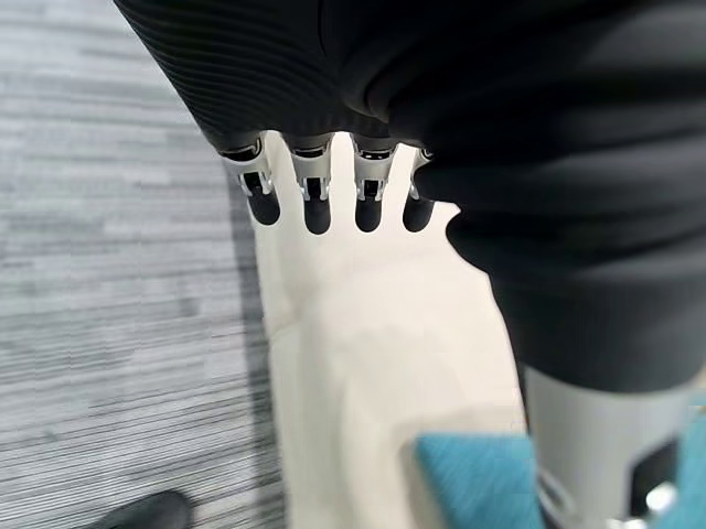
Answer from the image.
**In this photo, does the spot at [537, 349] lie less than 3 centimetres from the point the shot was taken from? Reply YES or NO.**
NO

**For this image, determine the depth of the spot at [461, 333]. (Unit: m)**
Estimated at 0.324 metres.

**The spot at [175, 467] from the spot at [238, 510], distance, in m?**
roughly 0.130 metres

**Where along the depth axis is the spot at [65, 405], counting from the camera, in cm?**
That's 57.8 centimetres.

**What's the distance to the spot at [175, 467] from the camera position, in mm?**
It's roughly 592 millimetres from the lens.

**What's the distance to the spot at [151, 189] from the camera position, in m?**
Approximately 0.785 metres.

